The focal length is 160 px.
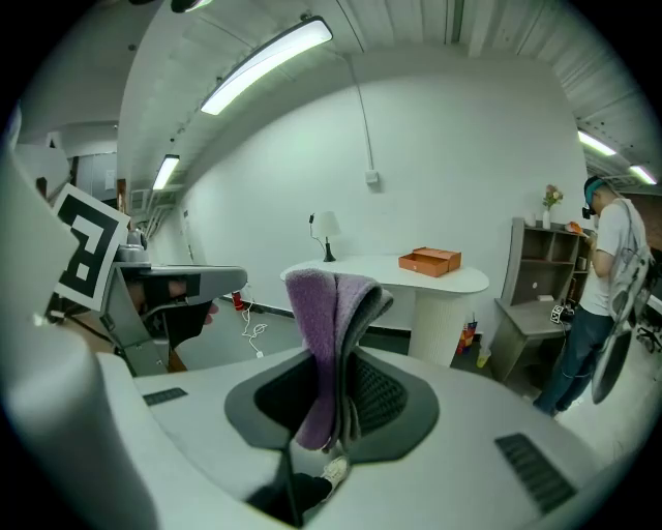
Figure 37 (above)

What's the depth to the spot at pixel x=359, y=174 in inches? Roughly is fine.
41
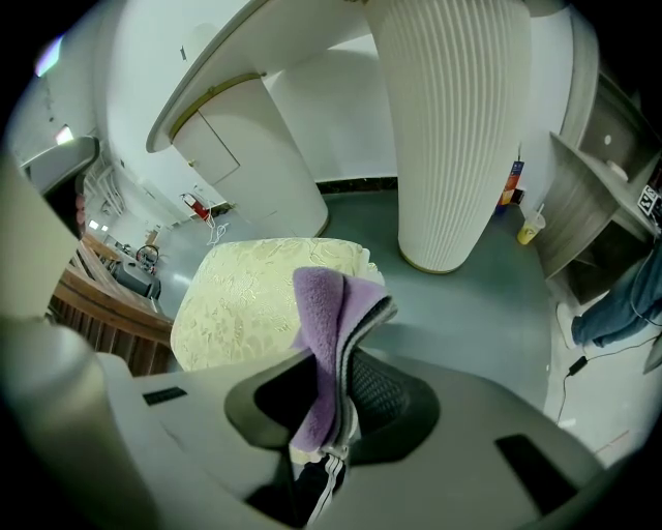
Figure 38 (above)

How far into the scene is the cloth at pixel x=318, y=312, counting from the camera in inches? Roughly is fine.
4
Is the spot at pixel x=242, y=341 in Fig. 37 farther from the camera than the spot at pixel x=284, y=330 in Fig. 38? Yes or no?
yes
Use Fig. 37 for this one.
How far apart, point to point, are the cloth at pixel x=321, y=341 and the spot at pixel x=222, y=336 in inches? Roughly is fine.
81
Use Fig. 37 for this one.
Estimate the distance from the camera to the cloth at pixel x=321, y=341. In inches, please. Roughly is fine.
4
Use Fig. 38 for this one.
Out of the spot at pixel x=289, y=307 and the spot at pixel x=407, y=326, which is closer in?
spot at pixel x=289, y=307
